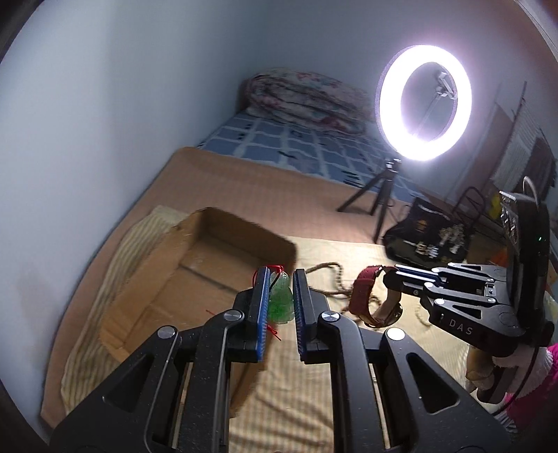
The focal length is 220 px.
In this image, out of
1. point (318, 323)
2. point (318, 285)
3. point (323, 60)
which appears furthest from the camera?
point (323, 60)

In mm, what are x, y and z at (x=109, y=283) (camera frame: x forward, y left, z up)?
(235, 254, -94)

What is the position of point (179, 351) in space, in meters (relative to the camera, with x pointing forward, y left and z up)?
(0.060, 0.036, -0.047)

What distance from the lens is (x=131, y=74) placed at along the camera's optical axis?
0.236 m

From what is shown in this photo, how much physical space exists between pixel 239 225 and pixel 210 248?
0.208 ft

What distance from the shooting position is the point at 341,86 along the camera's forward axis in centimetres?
95.1

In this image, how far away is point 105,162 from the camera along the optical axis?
0.863ft

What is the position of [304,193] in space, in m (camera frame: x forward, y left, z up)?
(0.551, -0.062, 0.068)

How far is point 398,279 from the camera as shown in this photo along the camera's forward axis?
176 millimetres

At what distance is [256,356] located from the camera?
0.063m

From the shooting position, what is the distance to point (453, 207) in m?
1.791

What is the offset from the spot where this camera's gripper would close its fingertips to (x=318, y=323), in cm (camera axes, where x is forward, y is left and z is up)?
(-5.4, -1.5, -0.6)

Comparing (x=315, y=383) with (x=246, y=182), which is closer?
(x=315, y=383)

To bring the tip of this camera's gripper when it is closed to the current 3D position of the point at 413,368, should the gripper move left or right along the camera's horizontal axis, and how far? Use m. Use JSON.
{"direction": "right", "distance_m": 0.046}

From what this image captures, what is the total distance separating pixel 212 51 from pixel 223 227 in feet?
1.887

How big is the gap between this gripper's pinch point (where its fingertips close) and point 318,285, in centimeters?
23.8

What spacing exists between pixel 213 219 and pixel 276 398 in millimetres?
281

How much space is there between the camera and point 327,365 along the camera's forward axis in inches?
9.54

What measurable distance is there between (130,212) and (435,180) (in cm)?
231.2

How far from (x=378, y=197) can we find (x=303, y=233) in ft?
0.772

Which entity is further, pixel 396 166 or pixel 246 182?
pixel 246 182

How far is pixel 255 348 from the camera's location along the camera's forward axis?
63 millimetres

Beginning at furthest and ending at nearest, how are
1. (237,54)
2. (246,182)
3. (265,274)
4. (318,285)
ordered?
(237,54) > (246,182) > (318,285) > (265,274)

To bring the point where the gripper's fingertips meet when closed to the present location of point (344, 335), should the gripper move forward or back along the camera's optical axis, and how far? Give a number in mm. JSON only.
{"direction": "back", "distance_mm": 64}

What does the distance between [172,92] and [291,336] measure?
0.553m

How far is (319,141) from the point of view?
972 mm

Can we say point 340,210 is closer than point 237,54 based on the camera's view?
Yes
